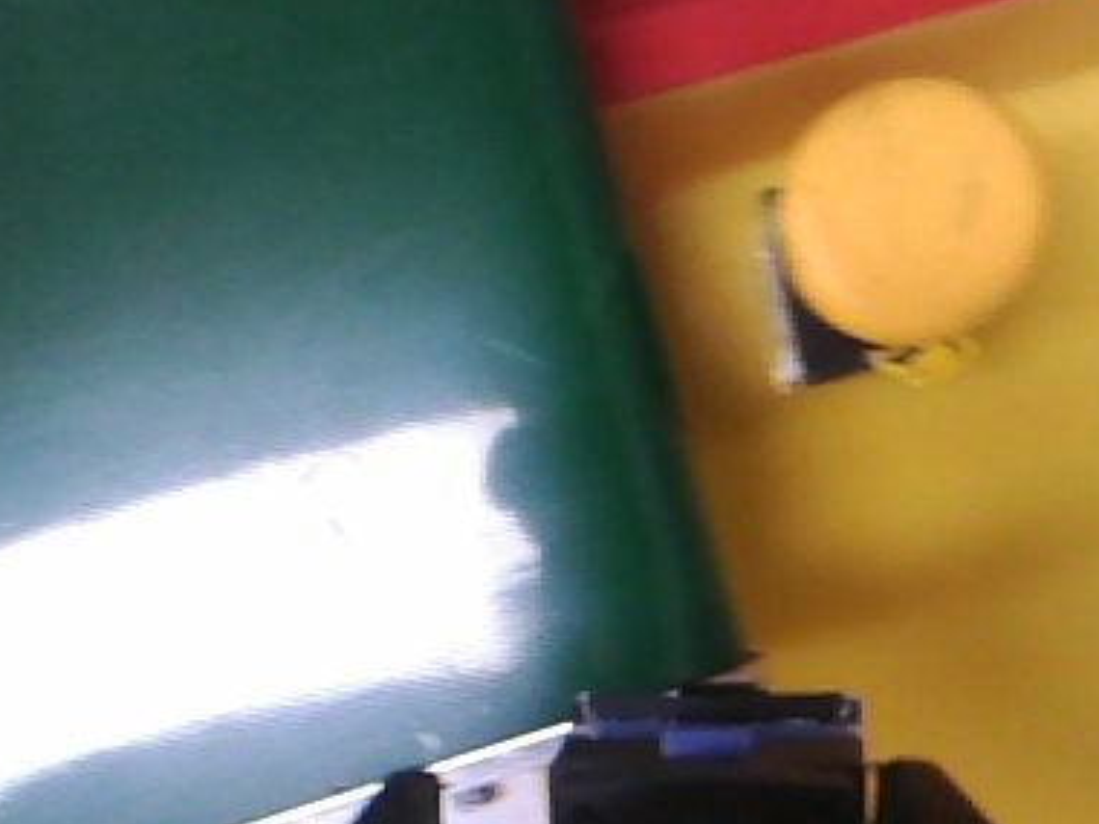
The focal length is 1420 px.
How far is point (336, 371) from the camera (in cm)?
20.7
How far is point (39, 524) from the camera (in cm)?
20.6
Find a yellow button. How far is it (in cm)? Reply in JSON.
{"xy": [915, 198], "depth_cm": 20.2}
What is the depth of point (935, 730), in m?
0.278
